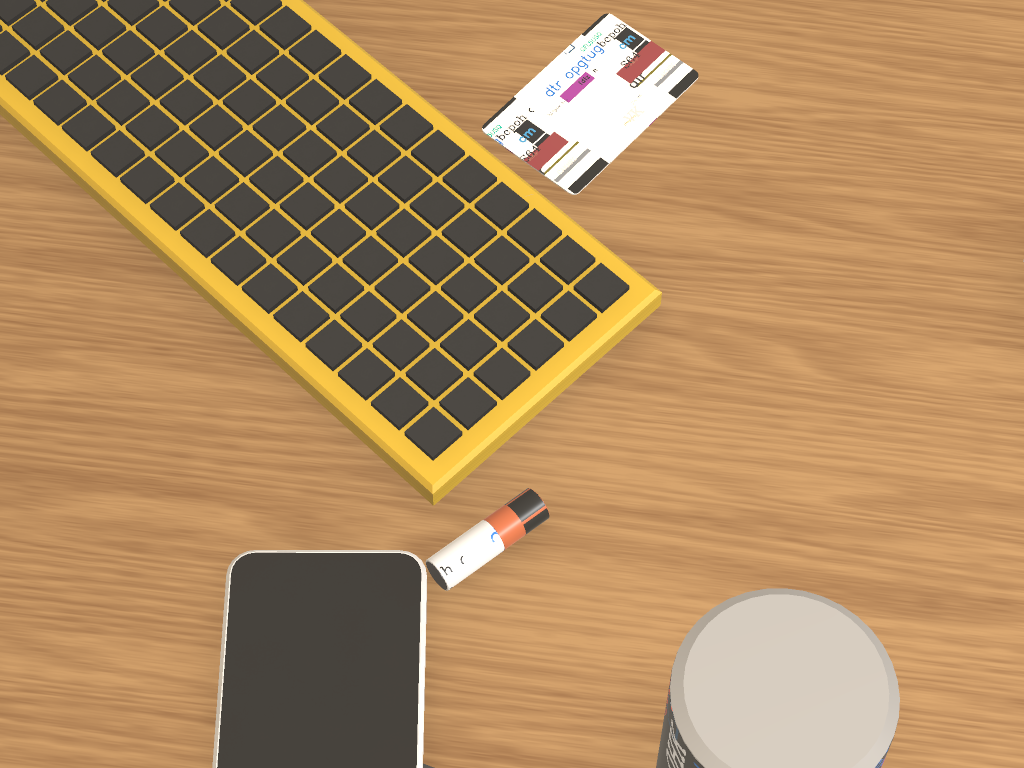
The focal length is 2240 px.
What is the distance between the camera and the keyboard at column 324, row 215? Give it in cm. A rough figure will do. Digits only.
93
What's the camera's distance to the battery at column 487, row 539? Give it in cm. A rough figure will do. Digits only.
85
Could you estimate how far the card at column 590, row 103 is from the camera? Give it in cm. A rough figure will do. Digits only.
97
Compute the depth of the surface at column 46, row 267 in camera coordinates. Give it in cm. A rough figure will do. Digits only.
93
Compute the depth of the surface at column 87, row 689 in camera coordinates. Give it in cm. A rough figure will do. Digits only.
84
